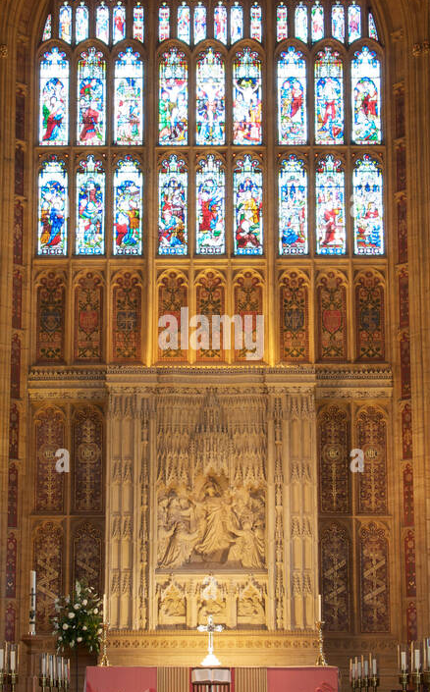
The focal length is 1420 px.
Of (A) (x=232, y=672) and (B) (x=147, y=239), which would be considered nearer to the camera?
(A) (x=232, y=672)

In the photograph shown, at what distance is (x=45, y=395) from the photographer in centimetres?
2632

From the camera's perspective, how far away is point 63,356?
87.4 feet

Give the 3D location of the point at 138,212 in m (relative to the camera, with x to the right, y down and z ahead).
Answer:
(-1.46, -2.56, 27.32)

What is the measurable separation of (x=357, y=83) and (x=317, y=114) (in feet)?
3.30

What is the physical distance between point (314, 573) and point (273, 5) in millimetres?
11224

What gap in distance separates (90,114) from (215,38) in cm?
290

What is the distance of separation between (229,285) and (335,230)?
232 centimetres

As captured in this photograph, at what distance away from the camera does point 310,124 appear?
90.7 ft

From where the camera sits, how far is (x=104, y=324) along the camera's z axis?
26731 millimetres

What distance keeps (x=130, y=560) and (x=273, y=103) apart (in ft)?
30.5

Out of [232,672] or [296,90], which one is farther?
[296,90]

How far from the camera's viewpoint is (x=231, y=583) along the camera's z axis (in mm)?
24908

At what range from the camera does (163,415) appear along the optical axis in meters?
25.7

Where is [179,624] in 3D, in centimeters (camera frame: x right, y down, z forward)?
(-63, 487, 2467)

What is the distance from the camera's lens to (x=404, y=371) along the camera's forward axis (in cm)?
2616

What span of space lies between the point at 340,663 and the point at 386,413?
4638mm

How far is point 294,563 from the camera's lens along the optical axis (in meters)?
24.9

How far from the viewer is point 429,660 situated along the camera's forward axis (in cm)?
1250

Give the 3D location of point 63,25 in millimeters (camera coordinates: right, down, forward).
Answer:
(-2989, -6323, 28090)
